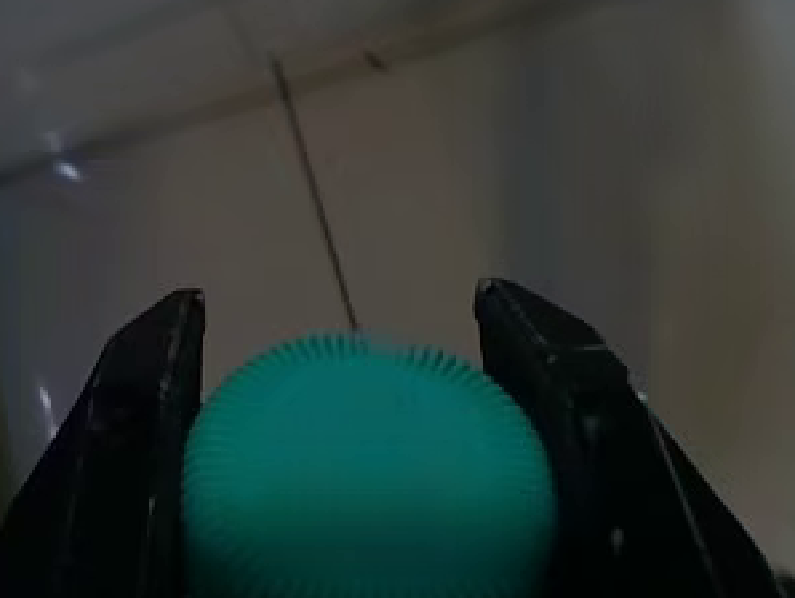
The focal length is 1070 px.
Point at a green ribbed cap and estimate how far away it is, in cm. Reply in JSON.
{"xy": [366, 513], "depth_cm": 7.1}
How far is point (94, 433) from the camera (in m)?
0.087
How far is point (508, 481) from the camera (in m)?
0.078
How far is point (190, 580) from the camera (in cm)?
7.7
